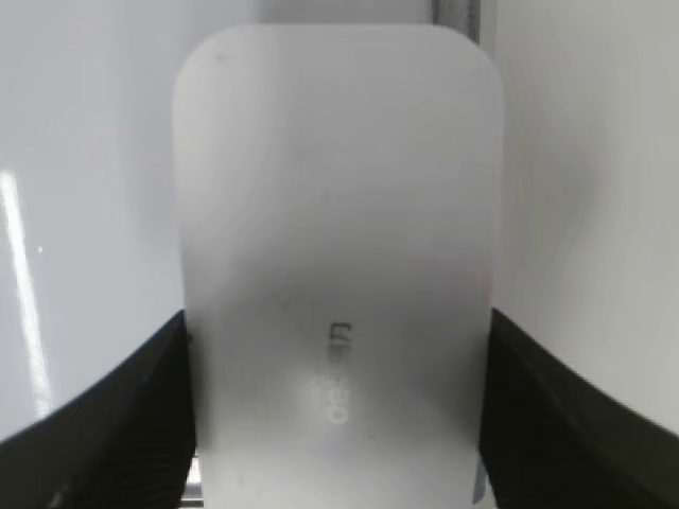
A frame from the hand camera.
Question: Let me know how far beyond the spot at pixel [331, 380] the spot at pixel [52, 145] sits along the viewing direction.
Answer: The spot at pixel [52, 145] is more remote from the camera than the spot at pixel [331, 380] by 0.066 metres.

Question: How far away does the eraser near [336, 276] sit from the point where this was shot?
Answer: The eraser near [336, 276] appears at a camera distance of 0.104 metres.

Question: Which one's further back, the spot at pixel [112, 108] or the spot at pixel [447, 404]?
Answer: Of the spot at pixel [112, 108] and the spot at pixel [447, 404], the camera is farther from the spot at pixel [112, 108].

